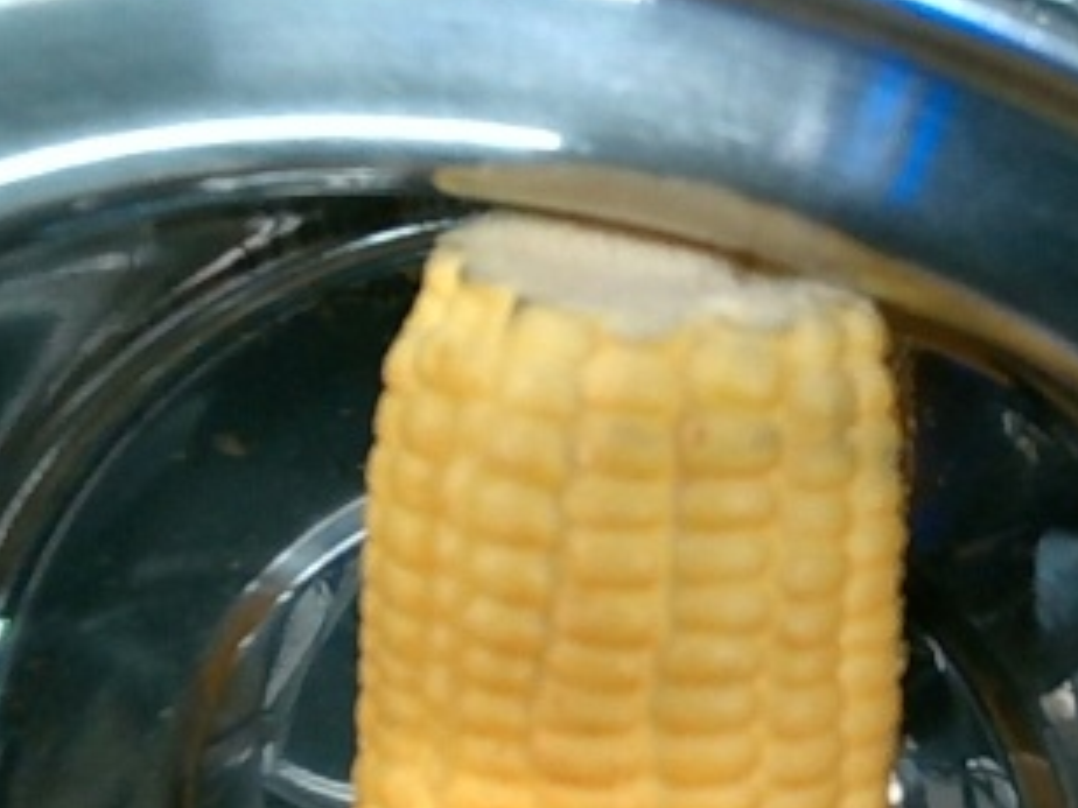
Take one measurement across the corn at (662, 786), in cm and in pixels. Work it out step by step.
Actual span ≈ 4.7 cm
Edge pixels: (360, 777), (884, 794)
Span in the image = √((884 − 360)² + (794 − 777)²) = 524 px
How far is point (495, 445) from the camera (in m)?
0.105
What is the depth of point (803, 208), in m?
0.098
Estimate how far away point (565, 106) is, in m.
0.096
